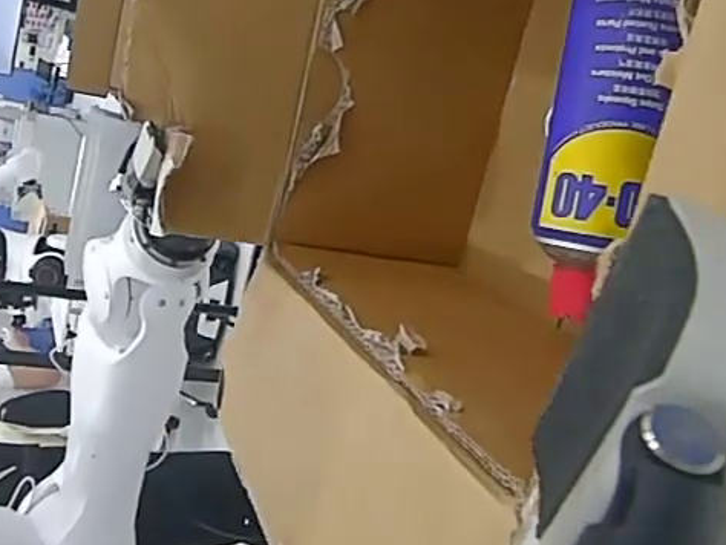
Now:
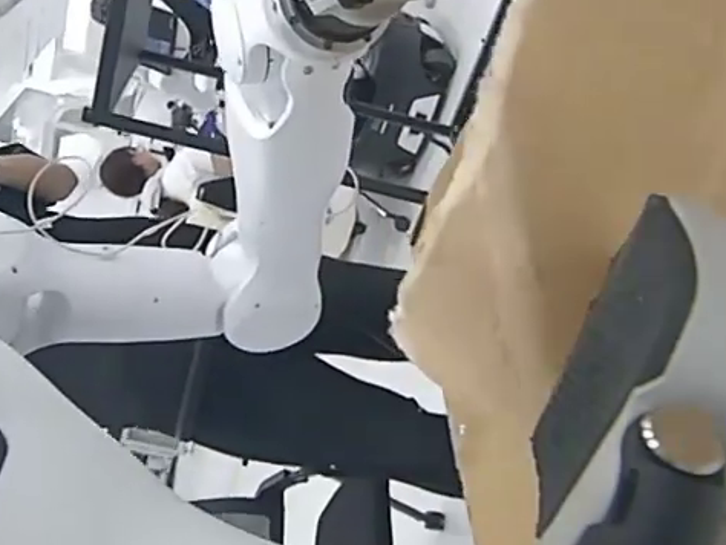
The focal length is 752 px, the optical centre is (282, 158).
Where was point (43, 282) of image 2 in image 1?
out of view
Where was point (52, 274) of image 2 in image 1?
out of view
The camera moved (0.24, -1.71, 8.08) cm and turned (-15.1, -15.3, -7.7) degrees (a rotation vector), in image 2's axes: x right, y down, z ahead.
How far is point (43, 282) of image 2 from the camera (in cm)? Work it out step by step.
Match in image 1: out of view, so can't triangulate
Estimated depth ≈ 63.8 cm
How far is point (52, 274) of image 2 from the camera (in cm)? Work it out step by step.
Match in image 1: out of view, so can't triangulate
Estimated depth ≈ 64.2 cm
